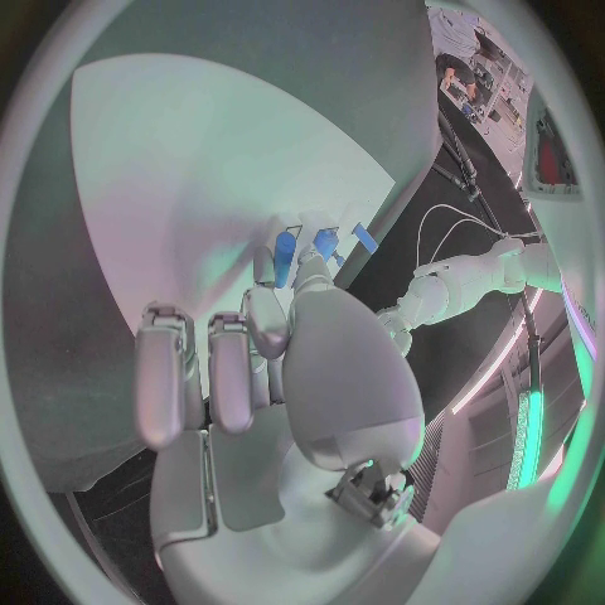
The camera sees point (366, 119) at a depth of 4.2 inches.
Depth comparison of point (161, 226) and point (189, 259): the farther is point (189, 259).
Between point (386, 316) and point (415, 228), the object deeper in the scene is point (415, 228).
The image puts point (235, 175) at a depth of 3.0 inches.
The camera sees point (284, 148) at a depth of 3.3 inches.
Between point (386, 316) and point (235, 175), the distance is 15.5 inches.
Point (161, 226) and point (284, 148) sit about 2.9 inches from each other.
